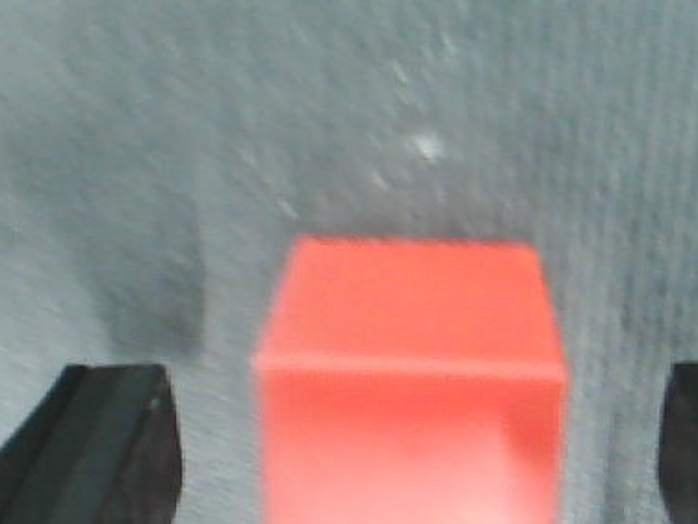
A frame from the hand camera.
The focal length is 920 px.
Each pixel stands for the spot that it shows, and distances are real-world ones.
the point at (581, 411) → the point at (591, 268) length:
2.3 centimetres
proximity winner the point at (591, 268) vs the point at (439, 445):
the point at (439, 445)
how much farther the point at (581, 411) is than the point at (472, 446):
3.2 centimetres
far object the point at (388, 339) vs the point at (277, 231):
the point at (277, 231)
